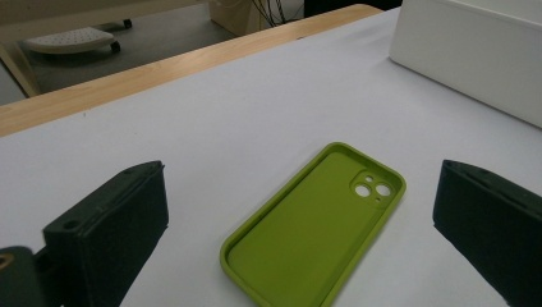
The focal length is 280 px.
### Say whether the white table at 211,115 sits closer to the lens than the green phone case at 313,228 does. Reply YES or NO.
NO.

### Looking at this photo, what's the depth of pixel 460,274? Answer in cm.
It's roughly 19.0 cm from the lens.

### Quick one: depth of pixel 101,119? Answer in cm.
About 29.0 cm.

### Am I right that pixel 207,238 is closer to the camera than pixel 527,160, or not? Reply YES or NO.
YES.

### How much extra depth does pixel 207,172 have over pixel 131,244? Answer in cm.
17.6 cm.

